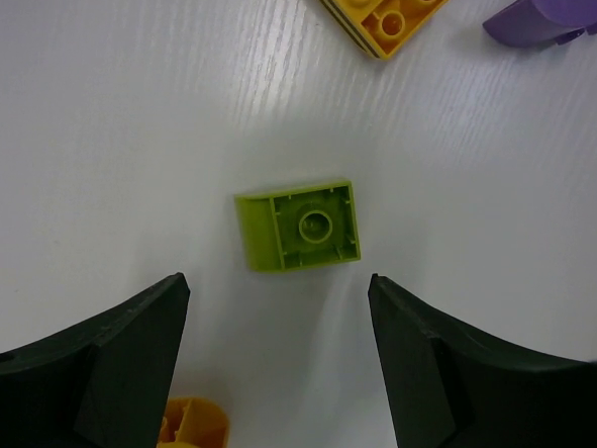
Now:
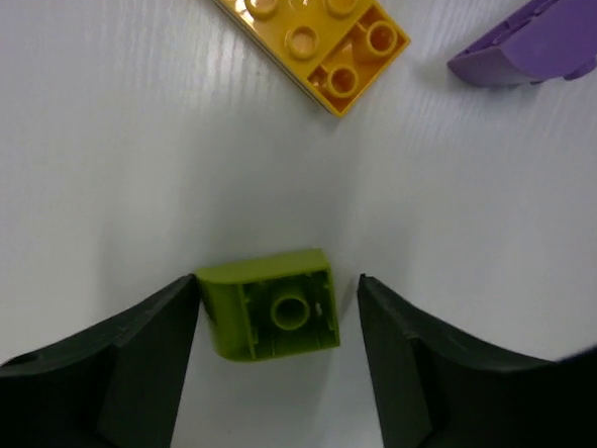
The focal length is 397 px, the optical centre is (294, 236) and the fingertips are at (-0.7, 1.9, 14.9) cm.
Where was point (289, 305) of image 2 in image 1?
[315, 221]
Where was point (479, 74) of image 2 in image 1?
[510, 31]
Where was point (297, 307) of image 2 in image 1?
[322, 223]
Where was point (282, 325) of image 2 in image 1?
[308, 238]
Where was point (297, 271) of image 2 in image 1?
[322, 187]
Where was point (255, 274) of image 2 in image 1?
[285, 190]
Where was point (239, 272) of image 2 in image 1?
[272, 191]
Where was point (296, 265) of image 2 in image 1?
[322, 183]
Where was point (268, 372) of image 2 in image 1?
[294, 292]
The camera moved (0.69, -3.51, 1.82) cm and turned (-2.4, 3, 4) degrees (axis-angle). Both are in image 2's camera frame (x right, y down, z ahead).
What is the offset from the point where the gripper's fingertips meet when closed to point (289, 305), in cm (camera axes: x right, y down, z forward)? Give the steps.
Match in image 1: (315, 221)
Lens distortion: small
Without the rotation = (315, 221) rotated by (2.4, -3, -4) degrees = (293, 204)
Disparity in y = 204 - 305 = -101 px
Pixels from centre = 204 - 236 = -32 px
Depth = (focal length * move down - pixels from centre * move ahead) / disparity = (397 * (-3.51) - (-32) * 1.82) / (-101) = (-1393.47 - (-58.24)) / (-101) = -1335.23 / (-101) = 13.2 cm
Right of the camera = (x - centre x) * depth / focal length = (289 - 294) * 13.2 / 397 = -0.2 cm
Down from the camera = (y - centre y) * depth / focal length = (305 - 236) * 13.2 / 397 = 2.3 cm
From the fingertips = (right, down, depth) - fingertips = (-0.2, 2.3, 13.2) - (-0.7, 1.9, 14.9) = (0.5, 0.4, -1.7) cm
Between the fingers? maybe
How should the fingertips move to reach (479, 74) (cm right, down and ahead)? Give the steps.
Match in image 1: (510, 31)
Lens distortion: small
Without the rotation = (510, 31) rotated by (2.4, -3, -4) degrees = (473, 1)
Disparity in y = 1 - 74 = -73 px
Pixels from centre = 1 - 236 = -235 px
Depth = (focal length * move down - pixels from centre * move ahead) / disparity = (397 * (-3.51) - (-235) * 1.82) / (-73) = (-1393.47 - (-427.7)) / (-73) = -965.77 / (-73) = 13.2 cm
Right of the camera = (x - centre x) * depth / focal length = (479 - 294) * 13.2 / 397 = 6.2 cm
Down from the camera = (y - centre y) * depth / focal length = (74 - 236) * 13.2 / 397 = -5.4 cm
From the fingertips = (right, down, depth) - fingertips = (6.2, -5.4, 13.2) - (-0.7, 1.9, 14.9) = (6.9, -7.3, -1.7) cm
Between the fingers? no
